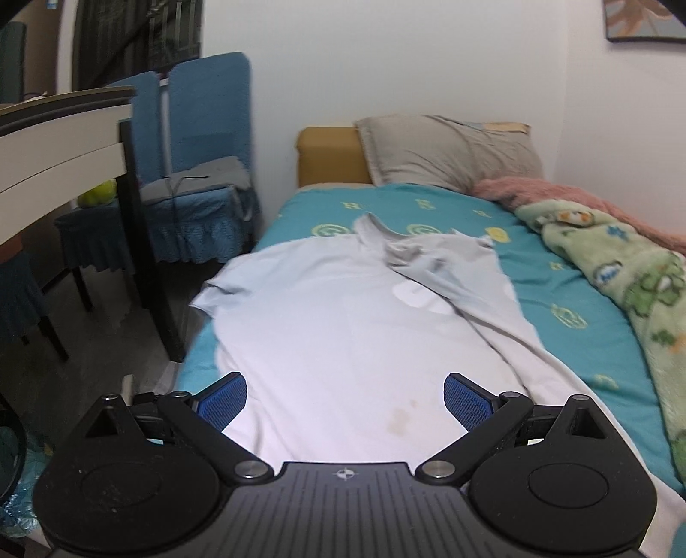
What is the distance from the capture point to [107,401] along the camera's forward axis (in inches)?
3.00

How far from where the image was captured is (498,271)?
0.503 m

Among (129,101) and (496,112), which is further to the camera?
(496,112)

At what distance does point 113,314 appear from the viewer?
1.027 metres

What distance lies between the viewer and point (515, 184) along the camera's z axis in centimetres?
82.8

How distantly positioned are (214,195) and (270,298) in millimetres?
606

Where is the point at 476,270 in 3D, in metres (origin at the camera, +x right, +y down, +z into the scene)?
(0.216, -0.041, 0.495)

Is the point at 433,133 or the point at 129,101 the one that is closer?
the point at 129,101

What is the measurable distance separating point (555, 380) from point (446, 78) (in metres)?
1.141

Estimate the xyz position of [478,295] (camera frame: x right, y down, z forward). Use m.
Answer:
(0.192, -0.001, 0.436)

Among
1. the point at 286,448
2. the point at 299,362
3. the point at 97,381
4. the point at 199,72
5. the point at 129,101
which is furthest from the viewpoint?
the point at 199,72

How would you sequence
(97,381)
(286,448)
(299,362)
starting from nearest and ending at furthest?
(286,448)
(299,362)
(97,381)

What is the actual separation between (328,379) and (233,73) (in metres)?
1.217

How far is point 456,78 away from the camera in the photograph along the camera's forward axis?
0.951m

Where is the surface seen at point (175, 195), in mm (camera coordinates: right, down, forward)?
(-520, -306, 834)

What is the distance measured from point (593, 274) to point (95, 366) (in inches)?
55.83

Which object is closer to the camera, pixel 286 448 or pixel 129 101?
pixel 286 448

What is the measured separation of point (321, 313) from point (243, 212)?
2.385 ft

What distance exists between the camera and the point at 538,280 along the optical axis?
52.7 cm

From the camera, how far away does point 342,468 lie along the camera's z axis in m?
0.060

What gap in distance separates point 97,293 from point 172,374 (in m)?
0.746

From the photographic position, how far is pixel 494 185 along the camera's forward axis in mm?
889

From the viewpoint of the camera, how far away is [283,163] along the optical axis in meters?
1.177
